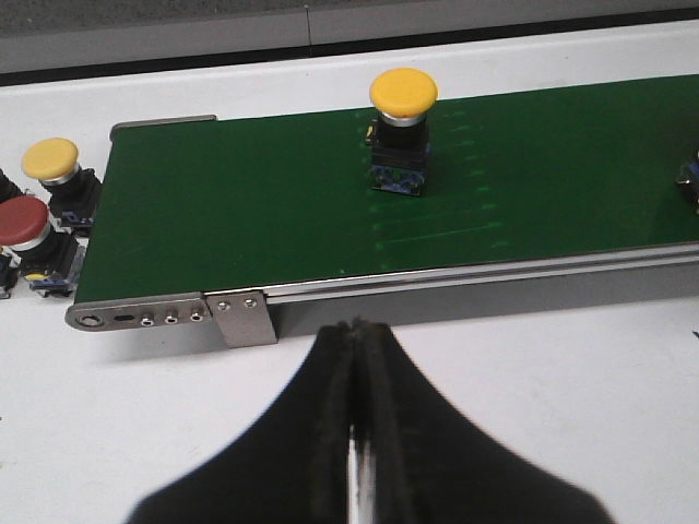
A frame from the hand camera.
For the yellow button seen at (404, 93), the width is 3.7 cm.
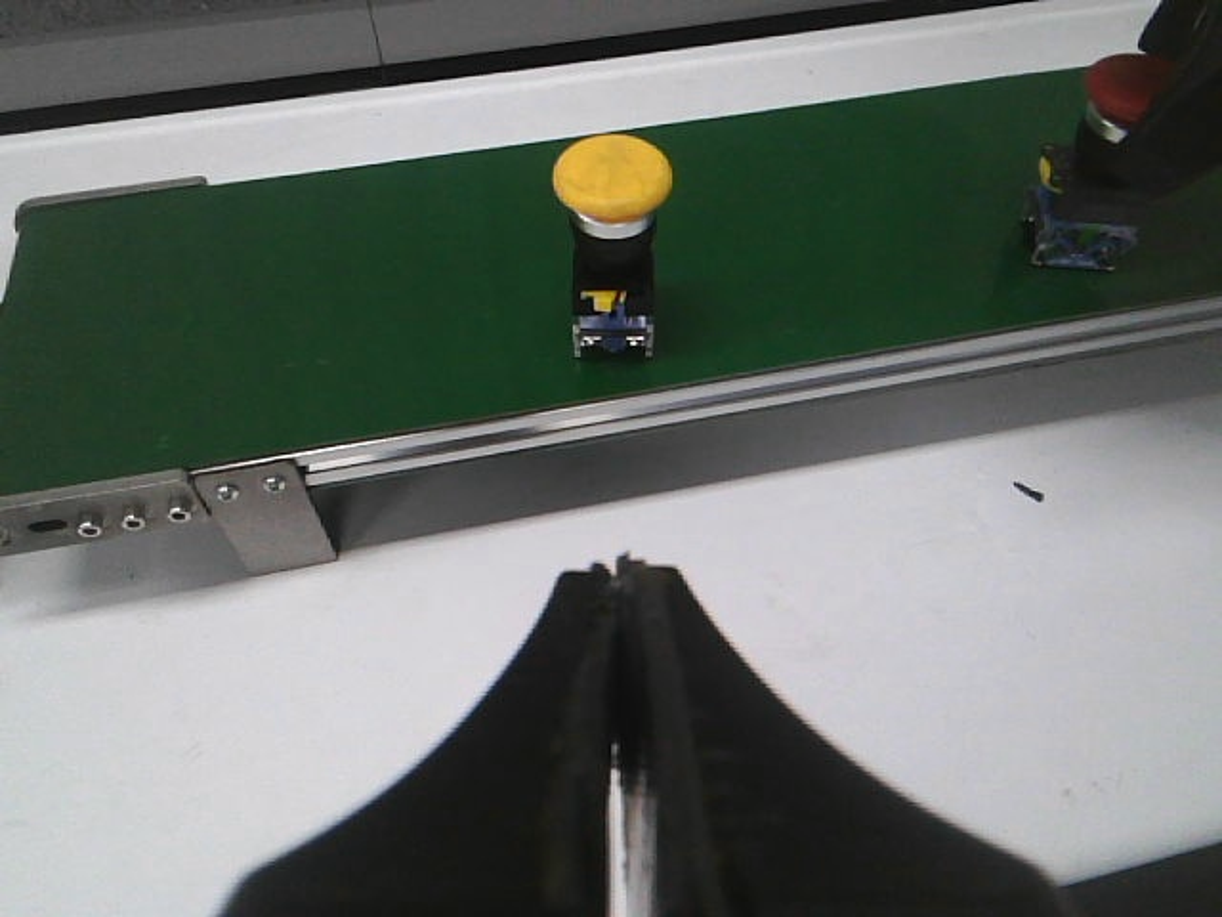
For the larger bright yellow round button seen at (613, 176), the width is 3.7 cm.
